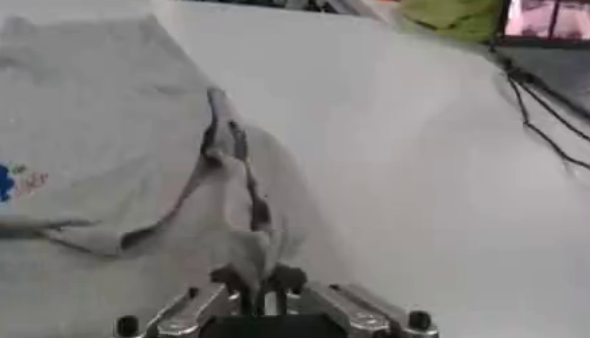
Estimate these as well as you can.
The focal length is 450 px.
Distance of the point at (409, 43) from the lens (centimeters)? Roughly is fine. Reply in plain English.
Its depth is about 71 centimetres.
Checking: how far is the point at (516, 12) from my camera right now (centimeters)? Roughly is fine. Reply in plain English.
The depth is 75 centimetres.
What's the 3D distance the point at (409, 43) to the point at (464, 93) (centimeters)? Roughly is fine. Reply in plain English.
It comes to 15 centimetres.
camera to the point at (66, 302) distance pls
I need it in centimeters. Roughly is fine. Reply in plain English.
I'd estimate 23 centimetres.
